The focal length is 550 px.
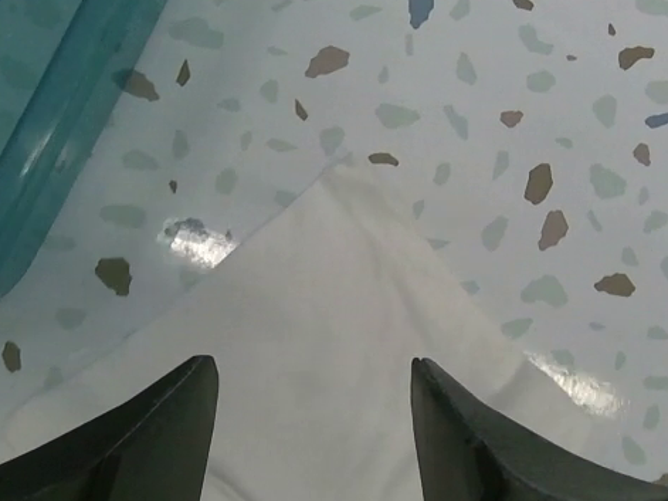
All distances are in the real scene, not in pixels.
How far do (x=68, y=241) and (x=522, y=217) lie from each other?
21.0 cm

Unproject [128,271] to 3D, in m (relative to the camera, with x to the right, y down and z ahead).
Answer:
(-0.094, 0.010, 0.252)

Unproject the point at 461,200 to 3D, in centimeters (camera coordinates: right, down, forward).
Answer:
(6.0, -2.3, 26.1)

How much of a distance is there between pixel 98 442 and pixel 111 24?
0.477ft

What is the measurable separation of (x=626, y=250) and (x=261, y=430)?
0.191 m

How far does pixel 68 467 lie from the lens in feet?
0.248

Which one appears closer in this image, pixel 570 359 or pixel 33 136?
pixel 33 136

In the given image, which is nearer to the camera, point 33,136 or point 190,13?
point 33,136

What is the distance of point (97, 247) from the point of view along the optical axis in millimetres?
253

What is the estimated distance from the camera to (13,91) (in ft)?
0.853

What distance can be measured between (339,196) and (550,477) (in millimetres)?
197

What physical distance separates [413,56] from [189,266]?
14.5 cm

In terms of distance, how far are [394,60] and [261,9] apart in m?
0.068

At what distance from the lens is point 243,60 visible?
265 mm

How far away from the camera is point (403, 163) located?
0.859ft

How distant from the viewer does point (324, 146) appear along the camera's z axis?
262 millimetres

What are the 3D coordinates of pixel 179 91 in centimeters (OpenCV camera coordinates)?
(-7.2, -7.4, 26.2)

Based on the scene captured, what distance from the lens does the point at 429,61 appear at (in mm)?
268

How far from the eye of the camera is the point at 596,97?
0.880ft

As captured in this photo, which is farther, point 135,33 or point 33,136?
point 135,33

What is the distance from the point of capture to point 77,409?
245mm
